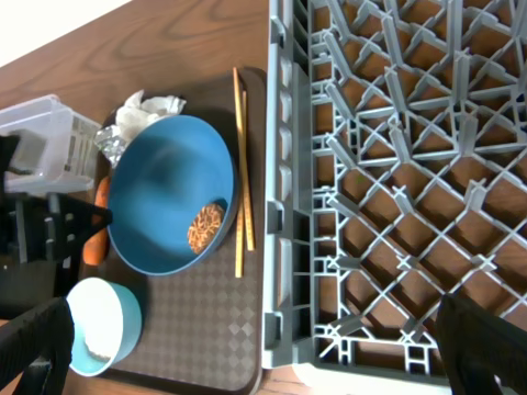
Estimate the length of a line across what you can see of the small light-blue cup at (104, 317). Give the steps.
True size ≈ 11.5 cm
Opposite edges: (103, 280), (107, 367)
Apparent size = √((107 - 103)² + (367 - 280)²) = 87 px
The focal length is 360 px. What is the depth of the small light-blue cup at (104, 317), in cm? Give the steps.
Depth = focal length · true size / apparent size = 360 · 11.5 / 87 = 47.6 cm
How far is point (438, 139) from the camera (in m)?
0.342
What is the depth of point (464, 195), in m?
0.304
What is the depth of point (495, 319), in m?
0.078
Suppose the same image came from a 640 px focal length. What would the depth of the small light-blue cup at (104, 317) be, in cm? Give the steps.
Depth = focal length · true size / apparent size = 640 · 11.5 / 87 = 84.6 cm
